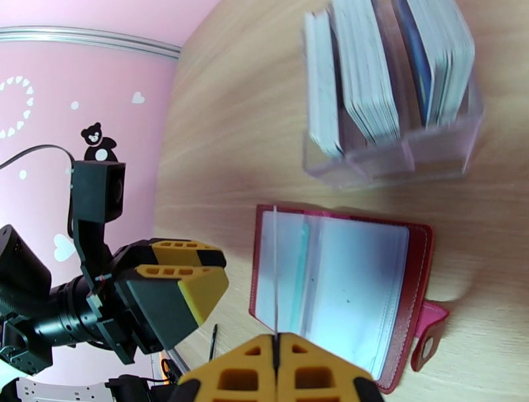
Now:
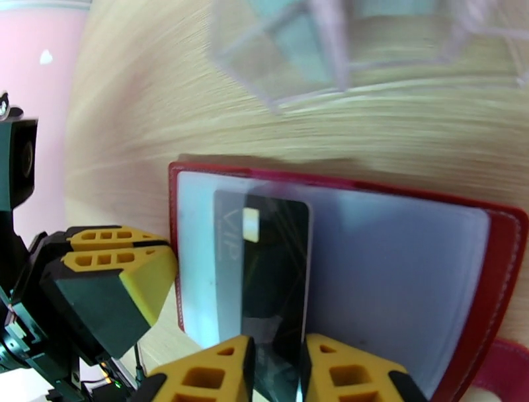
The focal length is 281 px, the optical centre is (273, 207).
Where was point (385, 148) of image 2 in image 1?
[387, 216]
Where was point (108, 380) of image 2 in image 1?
[167, 382]
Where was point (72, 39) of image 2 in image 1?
[164, 85]
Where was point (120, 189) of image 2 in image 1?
[222, 226]
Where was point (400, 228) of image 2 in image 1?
[389, 257]
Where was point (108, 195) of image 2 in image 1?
[209, 229]
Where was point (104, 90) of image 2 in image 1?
[207, 146]
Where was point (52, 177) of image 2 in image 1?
[142, 205]
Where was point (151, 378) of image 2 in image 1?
on the gripper
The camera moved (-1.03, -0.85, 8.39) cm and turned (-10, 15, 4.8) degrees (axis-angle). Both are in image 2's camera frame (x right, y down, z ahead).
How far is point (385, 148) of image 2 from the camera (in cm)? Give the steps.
Match in image 1: (387, 216)
Lens distortion: too large to triangulate
Estimated depth ~ 7.9 cm
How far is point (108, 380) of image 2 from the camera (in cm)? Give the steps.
Match in image 1: (167, 382)
Lens distortion: too large to triangulate
Estimated depth ~ 33.9 cm
